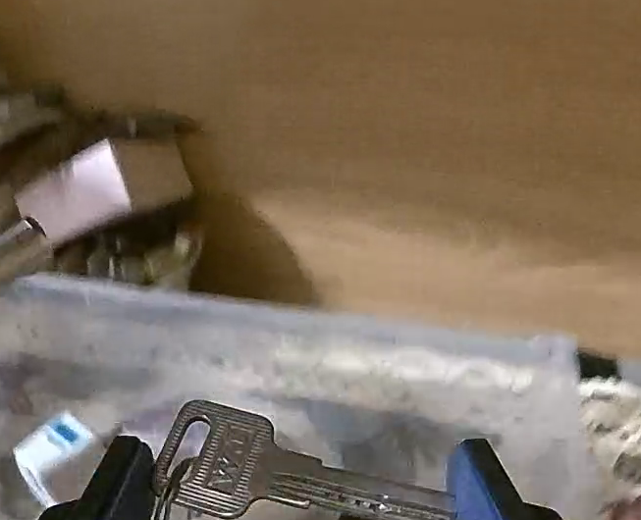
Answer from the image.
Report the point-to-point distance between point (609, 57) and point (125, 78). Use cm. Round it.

Approx. 26 cm

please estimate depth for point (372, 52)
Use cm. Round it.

Approx. 29 cm

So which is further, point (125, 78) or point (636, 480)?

Point (125, 78)

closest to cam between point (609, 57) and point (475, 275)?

Point (609, 57)

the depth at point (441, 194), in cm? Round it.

Approx. 32 cm

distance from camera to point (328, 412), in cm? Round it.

Approx. 27 cm

